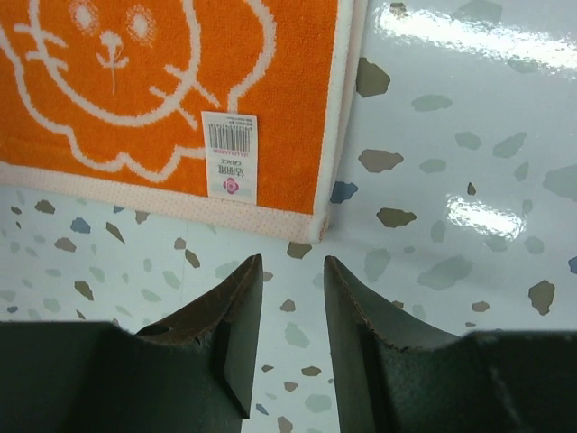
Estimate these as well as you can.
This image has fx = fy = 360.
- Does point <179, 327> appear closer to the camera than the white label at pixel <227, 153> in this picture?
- yes
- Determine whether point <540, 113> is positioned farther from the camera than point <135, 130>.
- no
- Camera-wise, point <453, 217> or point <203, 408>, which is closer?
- point <203, 408>
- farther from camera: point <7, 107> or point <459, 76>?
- point <7, 107>
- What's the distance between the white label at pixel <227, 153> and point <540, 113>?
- 5.8 inches
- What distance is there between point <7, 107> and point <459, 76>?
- 10.4 inches
